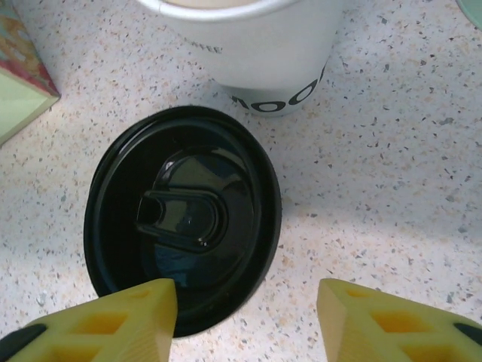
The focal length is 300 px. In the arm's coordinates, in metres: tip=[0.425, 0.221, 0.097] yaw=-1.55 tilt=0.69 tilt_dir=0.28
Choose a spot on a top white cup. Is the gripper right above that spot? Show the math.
Top white cup: at (265, 49)
Going straight down, the gripper lands at: (246, 293)
Gap right in the picture ~ 0.009 m
Gap up in the picture ~ 0.083 m
Picture right, in the arm's axes = (cos(yaw), sin(yaw)) = (cos(-1.55), sin(-1.55)) = (0.021, -1.000)
Picture up, in the arm's axes = (-sin(yaw), cos(yaw)) = (1.000, 0.021)
Move = gap right * picture right + gap up * picture up = 0.009 * (0.021, -1.000) + 0.083 * (1.000, 0.021) = (0.083, -0.007) m
Target = tip + move = (0.425, 0.221) + (0.083, -0.007) = (0.508, 0.214) m
Distance to move = sqrt(0.083**2 + (-0.007)**2) = 0.083 m
Lined up (within 0.02 m)? 0.083 >= 0.02, so no
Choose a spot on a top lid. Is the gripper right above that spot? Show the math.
Top lid: at (184, 203)
Going straight down, the gripper lands at: (246, 293)
Gap right in the picture ~ -0.035 m
Gap up in the picture ~ 0.034 m
Picture right, in the arm's axes = (cos(yaw), sin(yaw)) = (cos(-1.55), sin(-1.55)) = (0.021, -1.000)
Picture up, in the arm's axes = (-sin(yaw), cos(yaw)) = (1.000, 0.021)
Move = gap right * picture right + gap up * picture up = -0.035 * (0.021, -1.000) + 0.034 * (1.000, 0.021) = (0.033, 0.036) m
Target = tip + move = (0.425, 0.221) + (0.033, 0.036) = (0.458, 0.257) m
Distance to move = sqrt(0.033**2 + 0.036**2) = 0.049 m
Lined up (within 0.02 m)? 0.049 >= 0.02, so no
